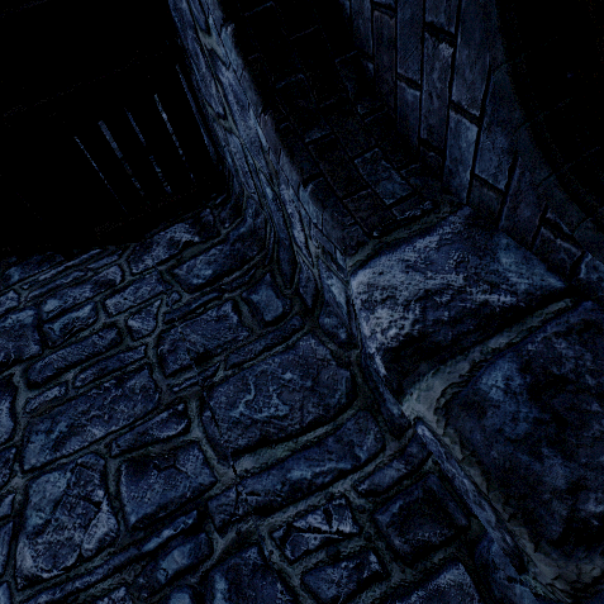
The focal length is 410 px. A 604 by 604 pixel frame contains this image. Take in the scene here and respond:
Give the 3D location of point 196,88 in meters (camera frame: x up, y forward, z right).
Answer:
(2.07, 4.03, -1.03)

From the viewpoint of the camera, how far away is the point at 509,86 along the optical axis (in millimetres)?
1249

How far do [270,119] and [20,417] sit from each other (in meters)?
3.43

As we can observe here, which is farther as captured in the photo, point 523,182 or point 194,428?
point 194,428

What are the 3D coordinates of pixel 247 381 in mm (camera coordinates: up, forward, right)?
(-680, 3392, -463)

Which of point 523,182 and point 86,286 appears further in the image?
point 86,286

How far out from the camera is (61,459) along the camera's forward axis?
3.27 m

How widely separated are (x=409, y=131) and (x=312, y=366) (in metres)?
1.94

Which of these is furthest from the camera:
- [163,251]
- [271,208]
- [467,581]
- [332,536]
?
[163,251]

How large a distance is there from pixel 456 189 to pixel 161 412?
2.80 meters

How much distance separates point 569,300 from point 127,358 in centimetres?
352

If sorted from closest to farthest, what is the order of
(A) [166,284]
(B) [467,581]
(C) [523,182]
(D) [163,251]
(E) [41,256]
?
(C) [523,182] → (B) [467,581] → (A) [166,284] → (D) [163,251] → (E) [41,256]

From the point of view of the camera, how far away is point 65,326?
4197mm

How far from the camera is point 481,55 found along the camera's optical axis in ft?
4.78

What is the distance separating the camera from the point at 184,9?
297 centimetres

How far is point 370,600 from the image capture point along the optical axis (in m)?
2.33

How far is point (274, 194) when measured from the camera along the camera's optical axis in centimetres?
315

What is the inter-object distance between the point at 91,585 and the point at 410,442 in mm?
2348

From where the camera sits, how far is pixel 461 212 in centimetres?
189

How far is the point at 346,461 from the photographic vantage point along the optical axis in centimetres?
284

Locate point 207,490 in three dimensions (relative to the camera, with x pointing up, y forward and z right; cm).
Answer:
(-138, 289, -70)

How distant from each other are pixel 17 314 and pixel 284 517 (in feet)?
12.2
